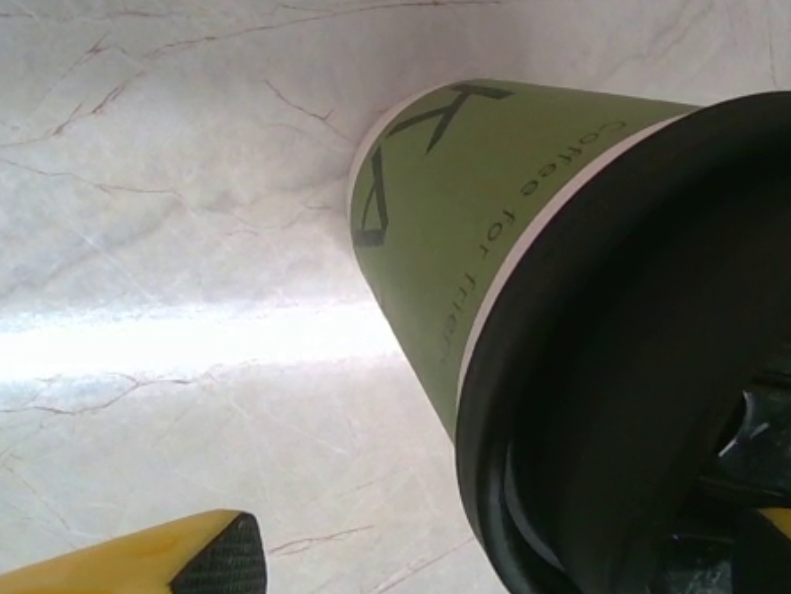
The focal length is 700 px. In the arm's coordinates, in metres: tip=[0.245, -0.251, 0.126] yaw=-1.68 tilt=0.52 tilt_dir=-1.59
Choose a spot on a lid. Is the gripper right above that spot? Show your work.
Lid: pixel (645, 368)
Where the gripper would land: (498, 545)
Gap right in the picture ≈ 0.012 m
Gap up in the picture ≈ 0.029 m
Picture right, in the arm's axes = (cos(yaw), sin(yaw)) = (cos(-1.68), sin(-1.68)) = (-0.109, -0.994)
Picture up, in the arm's axes = (-sin(yaw), cos(yaw)) = (0.994, -0.109)
Move = gap right × picture right + gap up × picture up = 0.012 × (-0.109, -0.994) + 0.029 × (0.994, -0.109) = (0.028, -0.015) m
Goal = tip + move = (0.245, -0.251) + (0.028, -0.015) = (0.273, -0.266) m
Distance to move = √(0.028² + (-0.015)²) = 0.032 m
Lined up (within 0.02 m)? 0.032 ≥ 0.02, so no
